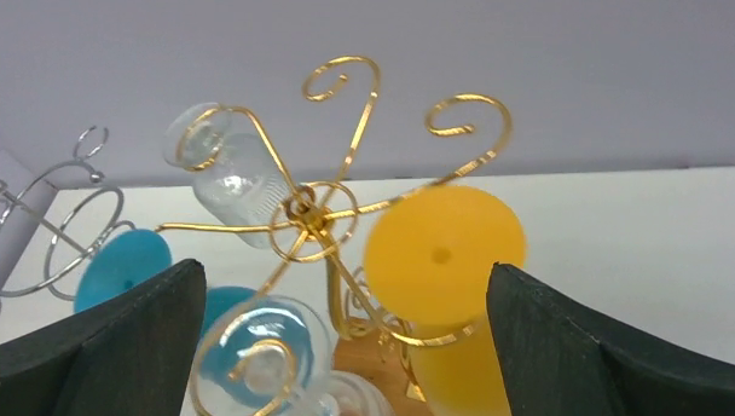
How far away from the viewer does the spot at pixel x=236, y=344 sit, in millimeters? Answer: The camera is 248 millimeters from the spot at pixel x=236, y=344.
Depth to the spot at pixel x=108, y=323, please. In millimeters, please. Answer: 93 millimeters or so.
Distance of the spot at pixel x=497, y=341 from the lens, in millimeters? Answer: 138 millimeters or so.
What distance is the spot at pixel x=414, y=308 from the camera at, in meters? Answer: Roughly 0.231 meters from the viewpoint.
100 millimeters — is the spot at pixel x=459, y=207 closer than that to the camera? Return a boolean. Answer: false
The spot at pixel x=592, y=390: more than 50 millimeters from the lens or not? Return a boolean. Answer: true
